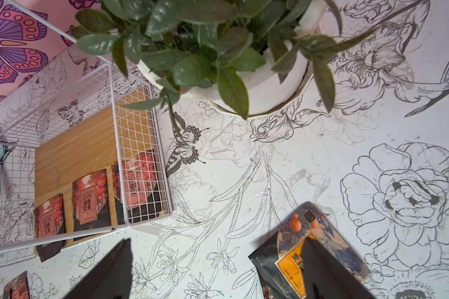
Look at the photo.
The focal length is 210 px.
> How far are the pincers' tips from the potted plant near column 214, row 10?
0.101 metres
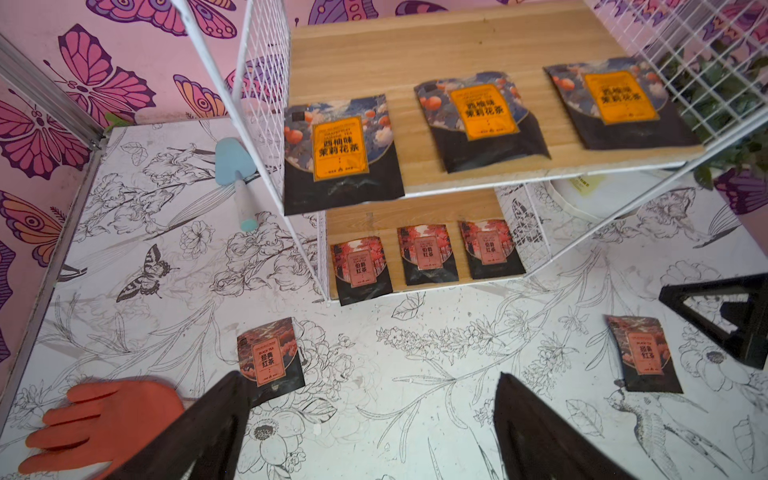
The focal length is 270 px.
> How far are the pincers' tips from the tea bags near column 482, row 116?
0.187 metres
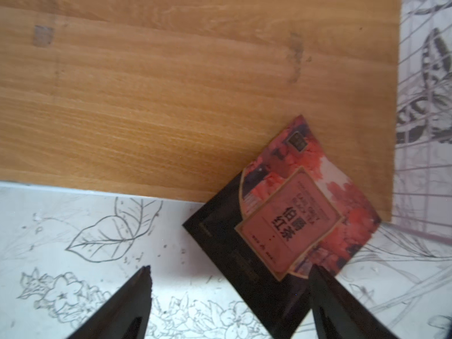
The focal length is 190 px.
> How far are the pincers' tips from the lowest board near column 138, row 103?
0.101 metres
